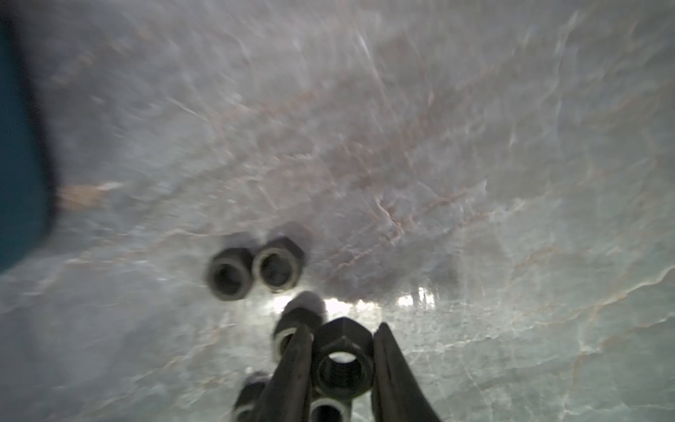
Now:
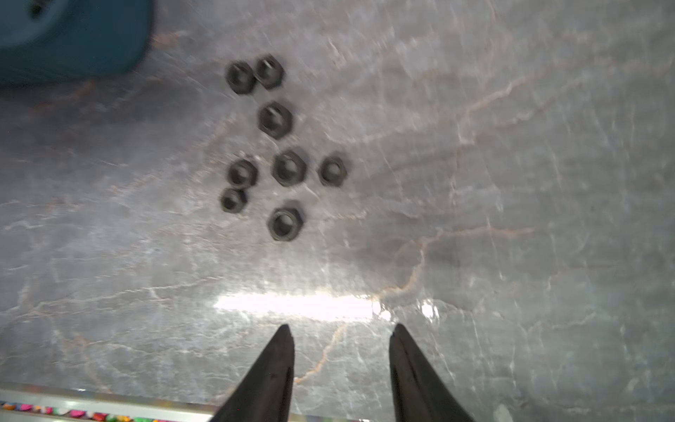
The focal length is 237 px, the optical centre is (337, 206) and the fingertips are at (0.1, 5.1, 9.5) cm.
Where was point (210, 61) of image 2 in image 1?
[174, 234]
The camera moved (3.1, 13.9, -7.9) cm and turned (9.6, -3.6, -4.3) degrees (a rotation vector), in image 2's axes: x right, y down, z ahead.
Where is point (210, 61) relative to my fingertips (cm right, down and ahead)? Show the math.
Same point in image 1: (174, 234)
Lens distortion: small
With the camera's turn undone = (174, 234) rotated by (-9.6, 3.6, 4.3) degrees = (188, 262)
Disparity in y = 262 - 61 = 201 px
Pixels from centre = 262 - 206 = 56 px
Depth = (focal length * move down - pixels from centre * move ahead) / disparity = (237 * 13.9 - 56 * (-7.9)) / 201 = (3294.3 - (-442.4)) / 201 = 3736.7 / 201 = 18.6 cm
Right of the camera ~ -10.0 cm
Down from the camera ~ -10.7 cm
From the fingertips = (right, down, depth) - fingertips = (-10.0, -10.7, 18.6) - (0.1, 5.1, 9.5) = (-10.1, -15.8, 9.1) cm
Would the fingertips close on that exact spot? no
